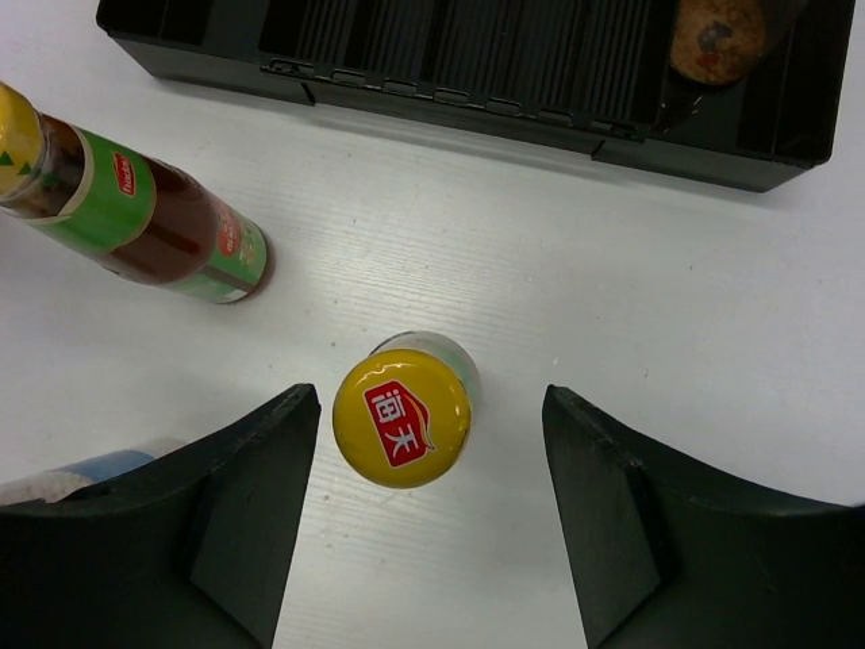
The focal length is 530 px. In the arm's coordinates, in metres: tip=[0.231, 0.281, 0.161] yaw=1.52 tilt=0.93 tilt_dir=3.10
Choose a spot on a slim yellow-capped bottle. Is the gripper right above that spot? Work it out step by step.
Slim yellow-capped bottle: at (402, 417)
Going straight down, the gripper lands at: (427, 396)
Offset right in the image: about -0.005 m
Offset up in the image: about -0.002 m
Image right, in the arm's axes = (cos(yaw), sin(yaw)) = (cos(1.52), sin(1.52)) = (0.051, 0.999)
Image up, in the arm's axes = (-sin(yaw), cos(yaw)) = (-0.999, 0.051)
Move = offset right * image right + offset up * image up = -0.005 * (0.051, 0.999) + (-0.002) * (-0.999, 0.051) = (0.002, -0.005) m
New position = tip + move = (0.231, 0.281) + (0.002, -0.005) = (0.233, 0.276) m
Distance to move = sqrt(0.002^2 + (-0.005)^2) = 0.005 m
Lined up (within 0.02 m)? 0.005 < 0.02, so yes
